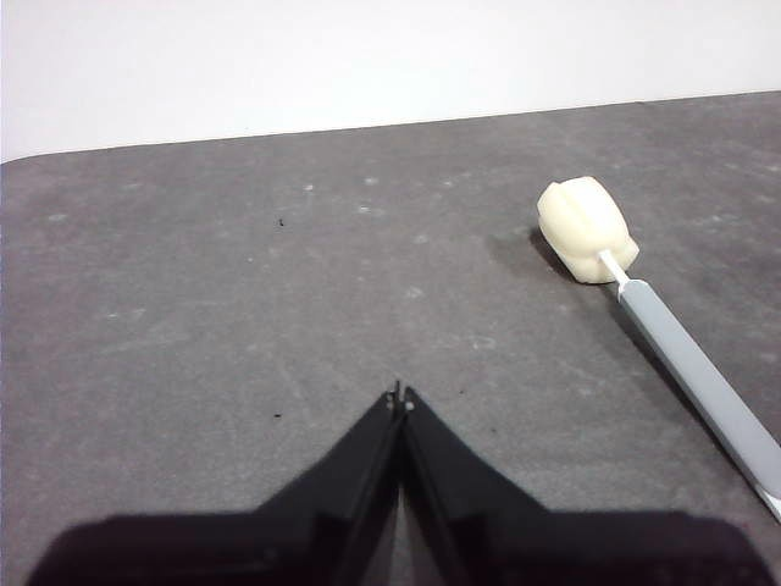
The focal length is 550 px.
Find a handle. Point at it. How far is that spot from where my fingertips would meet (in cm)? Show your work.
Where the fingertips would meet: pixel (399, 405), depth ≈ 13.3 cm
Handle: pixel (747, 440), depth ≈ 25.4 cm
Forward = object depth − fingertip depth = 25.4 − 13.3 = 12.1 cm
Right of the fingertips ≈ 15.8 cm
Down from the fingertips ≈ 4.0 cm
Total distance = √(forward² + right² + down²) = √(12.1² + 15.8² + 4.0²) = 20.3 cm
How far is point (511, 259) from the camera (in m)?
0.429
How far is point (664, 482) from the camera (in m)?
0.251
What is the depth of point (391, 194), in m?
0.541
